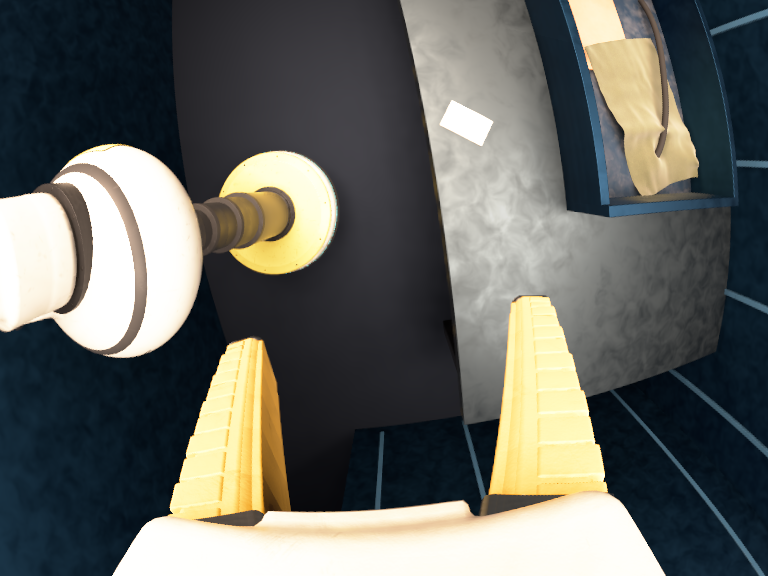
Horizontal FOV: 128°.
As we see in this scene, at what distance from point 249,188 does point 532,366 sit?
1.22 meters

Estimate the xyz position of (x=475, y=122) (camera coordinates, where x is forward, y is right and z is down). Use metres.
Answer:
(0.721, 0.215, -0.388)

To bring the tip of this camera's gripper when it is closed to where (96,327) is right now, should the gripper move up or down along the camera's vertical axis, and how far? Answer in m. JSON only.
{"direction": "down", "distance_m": 0.026}

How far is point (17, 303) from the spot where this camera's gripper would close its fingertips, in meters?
0.39

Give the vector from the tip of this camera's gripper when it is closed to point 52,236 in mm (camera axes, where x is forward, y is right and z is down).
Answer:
(85, -371, -85)

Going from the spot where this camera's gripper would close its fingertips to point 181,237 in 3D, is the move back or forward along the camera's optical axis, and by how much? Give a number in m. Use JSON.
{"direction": "forward", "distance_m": 0.228}

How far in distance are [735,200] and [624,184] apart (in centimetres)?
34.8

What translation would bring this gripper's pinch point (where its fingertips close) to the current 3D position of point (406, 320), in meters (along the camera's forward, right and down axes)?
(1.366, 0.099, 0.119)

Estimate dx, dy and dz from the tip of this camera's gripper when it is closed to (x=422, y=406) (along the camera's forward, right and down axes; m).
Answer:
(1.491, 0.193, 0.572)

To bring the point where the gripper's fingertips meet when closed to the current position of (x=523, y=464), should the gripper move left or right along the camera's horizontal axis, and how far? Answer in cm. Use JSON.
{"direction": "right", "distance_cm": 2.7}

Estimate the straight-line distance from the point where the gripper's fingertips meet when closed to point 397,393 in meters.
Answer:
1.55

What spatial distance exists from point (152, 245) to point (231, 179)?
2.897ft

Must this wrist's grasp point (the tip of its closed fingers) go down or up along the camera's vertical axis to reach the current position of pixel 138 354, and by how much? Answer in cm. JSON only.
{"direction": "down", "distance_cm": 7.4}

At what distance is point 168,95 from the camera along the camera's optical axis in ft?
3.96

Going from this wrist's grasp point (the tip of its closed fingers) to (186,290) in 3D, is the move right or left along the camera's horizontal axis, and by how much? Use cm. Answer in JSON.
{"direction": "left", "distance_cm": 27.5}

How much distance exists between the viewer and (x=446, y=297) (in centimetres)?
149.6

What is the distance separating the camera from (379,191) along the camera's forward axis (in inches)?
54.38

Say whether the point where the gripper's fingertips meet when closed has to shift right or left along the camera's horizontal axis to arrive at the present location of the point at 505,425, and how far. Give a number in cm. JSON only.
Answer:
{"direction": "right", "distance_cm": 2.8}

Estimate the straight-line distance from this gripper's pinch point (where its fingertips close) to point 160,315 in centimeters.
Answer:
37.7

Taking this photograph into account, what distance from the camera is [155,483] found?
866 mm
